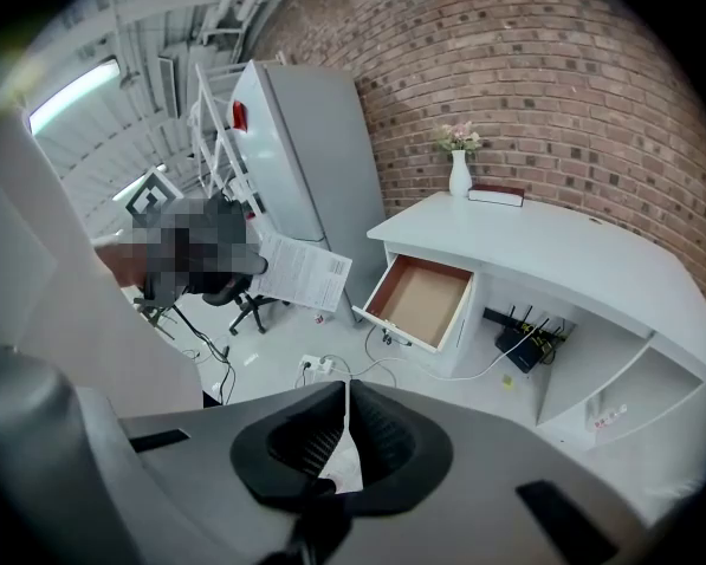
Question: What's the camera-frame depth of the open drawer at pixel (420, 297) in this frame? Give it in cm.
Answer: Depth: 68.9 cm.

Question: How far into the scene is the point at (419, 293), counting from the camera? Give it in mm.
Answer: It's 700 mm away.

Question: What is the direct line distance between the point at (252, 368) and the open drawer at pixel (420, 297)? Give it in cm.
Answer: roughly 135.2 cm

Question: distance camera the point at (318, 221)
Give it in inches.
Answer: Looks like 35.0 in.

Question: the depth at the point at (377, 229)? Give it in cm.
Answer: Maybe 63.5 cm.

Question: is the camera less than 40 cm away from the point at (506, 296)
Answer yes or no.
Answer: no

